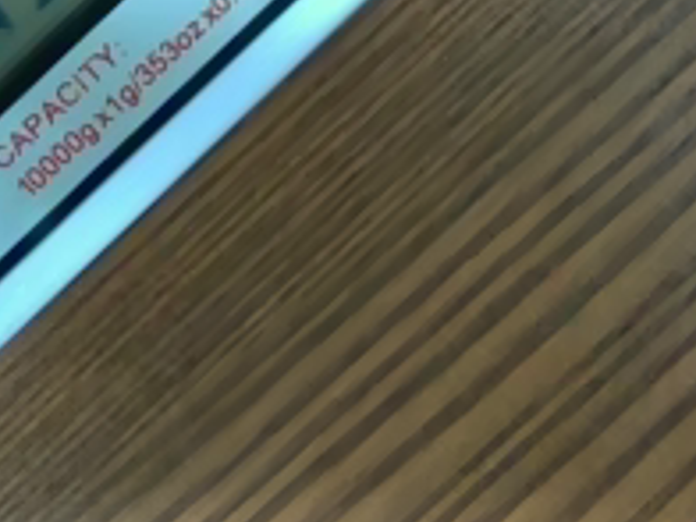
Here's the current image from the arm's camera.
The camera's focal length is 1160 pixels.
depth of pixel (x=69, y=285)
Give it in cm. about 13.8 centimeters
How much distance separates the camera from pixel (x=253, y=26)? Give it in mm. about 136 millimeters
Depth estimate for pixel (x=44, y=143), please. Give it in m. about 0.131 meters
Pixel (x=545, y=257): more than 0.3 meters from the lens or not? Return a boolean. false
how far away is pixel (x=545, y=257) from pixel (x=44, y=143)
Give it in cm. about 7.6 centimeters
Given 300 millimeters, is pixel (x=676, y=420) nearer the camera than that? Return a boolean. true
